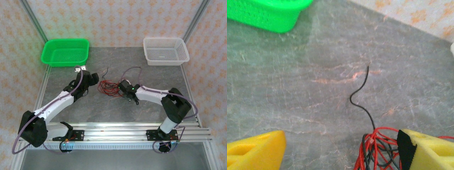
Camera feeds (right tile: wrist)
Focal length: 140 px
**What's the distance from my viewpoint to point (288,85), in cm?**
26.0 centimetres.

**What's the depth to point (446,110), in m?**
0.369 metres.

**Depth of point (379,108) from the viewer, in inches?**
11.9 inches.

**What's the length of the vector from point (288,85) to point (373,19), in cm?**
34.0 centimetres.

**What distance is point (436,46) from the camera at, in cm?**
49.3 centimetres.

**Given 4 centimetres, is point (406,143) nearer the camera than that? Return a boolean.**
False

